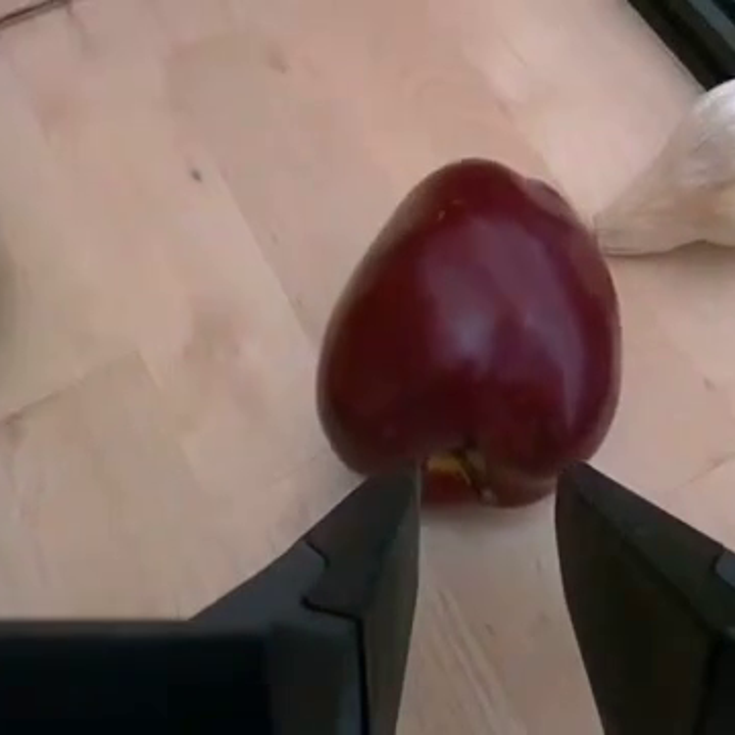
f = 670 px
Q: how wide is the dark red apple located at (470, 331), more than 9 centimeters? (yes/no)
A: no
Q: From the camera, how far is the dark red apple located at (470, 331)? (Unit: cm)
A: roughly 13.4 centimeters
